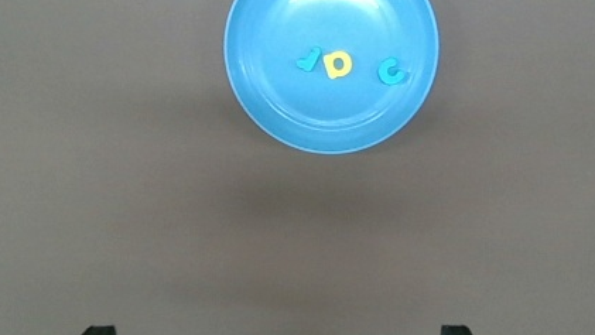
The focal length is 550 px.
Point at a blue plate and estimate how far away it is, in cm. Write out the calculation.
Location: (331, 43)
Edge pixels: (225, 46), (437, 46)
Size in pixels = 437 - 225 = 212 px
True size ≈ 19.6 cm
Depth = focal length × true size / size in pixels = 550 × 19.6 / 212 = 50.8 cm
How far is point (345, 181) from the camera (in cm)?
56.0
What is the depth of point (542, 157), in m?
0.550
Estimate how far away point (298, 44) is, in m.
0.523
